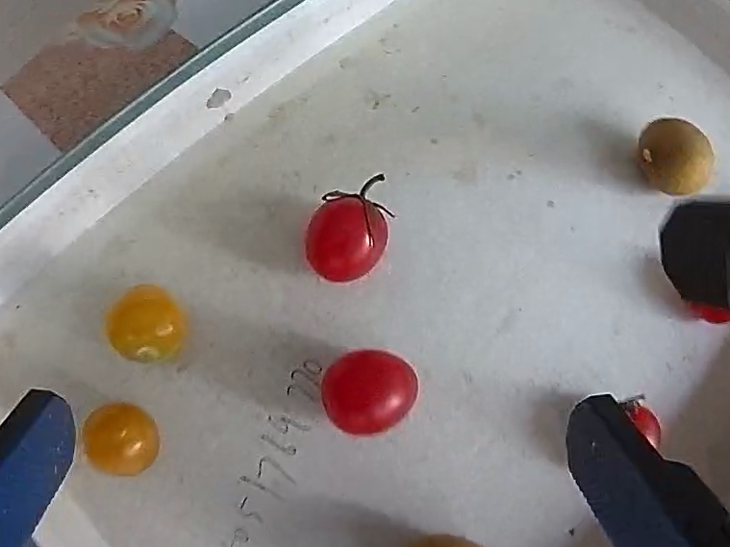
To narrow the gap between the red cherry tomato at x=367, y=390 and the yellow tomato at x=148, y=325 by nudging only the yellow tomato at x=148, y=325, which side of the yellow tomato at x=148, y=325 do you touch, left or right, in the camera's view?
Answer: Left.
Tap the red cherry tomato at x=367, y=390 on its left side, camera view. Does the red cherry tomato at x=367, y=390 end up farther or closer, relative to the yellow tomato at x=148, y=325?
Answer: Farther.
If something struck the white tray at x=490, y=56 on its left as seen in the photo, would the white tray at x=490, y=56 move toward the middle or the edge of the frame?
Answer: The edge.
